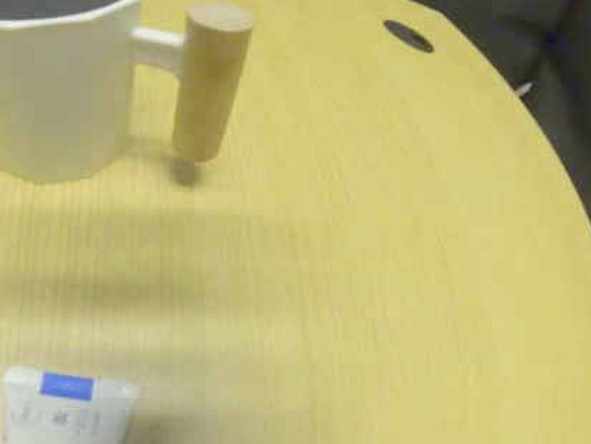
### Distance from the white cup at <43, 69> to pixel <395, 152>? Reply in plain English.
The white cup at <43, 69> lies at a distance from pixel <395, 152> of about 21.6 centimetres.

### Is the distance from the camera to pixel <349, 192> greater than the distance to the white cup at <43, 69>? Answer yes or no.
Yes

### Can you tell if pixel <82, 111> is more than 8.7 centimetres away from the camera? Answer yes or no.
Yes

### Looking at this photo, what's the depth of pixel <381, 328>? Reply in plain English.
The camera sees pixel <381, 328> at a depth of 21.9 centimetres.

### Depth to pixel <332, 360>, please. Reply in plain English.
From the lens, pixel <332, 360> is about 19.9 centimetres away.

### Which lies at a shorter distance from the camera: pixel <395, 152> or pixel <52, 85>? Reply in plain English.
Between pixel <395, 152> and pixel <52, 85>, the one more in the foreground is pixel <52, 85>.

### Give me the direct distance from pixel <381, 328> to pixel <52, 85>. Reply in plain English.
The estimated distance from pixel <52, 85> to pixel <381, 328> is 18.5 centimetres.

